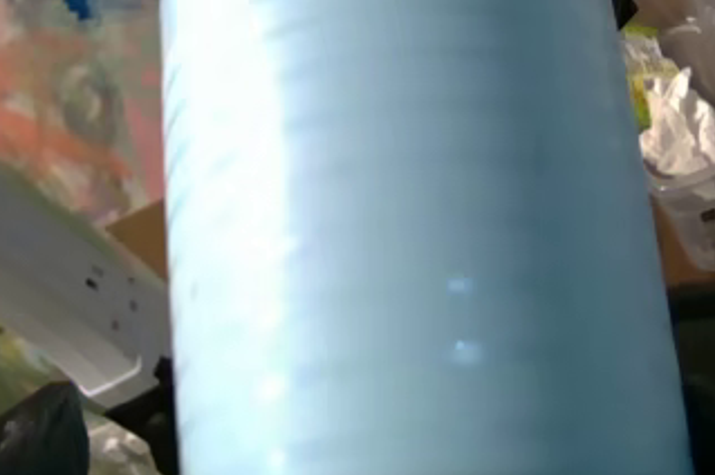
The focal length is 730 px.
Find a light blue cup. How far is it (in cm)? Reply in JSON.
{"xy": [433, 422], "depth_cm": 6.8}
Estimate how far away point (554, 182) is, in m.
0.080
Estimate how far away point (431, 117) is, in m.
0.079
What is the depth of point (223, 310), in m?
0.081
